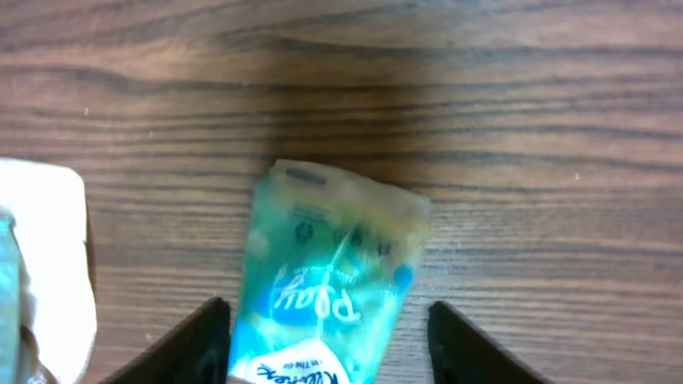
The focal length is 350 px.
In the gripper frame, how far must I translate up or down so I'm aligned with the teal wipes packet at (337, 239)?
Up 21 mm.
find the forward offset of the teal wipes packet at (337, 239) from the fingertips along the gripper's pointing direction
About 6 mm.
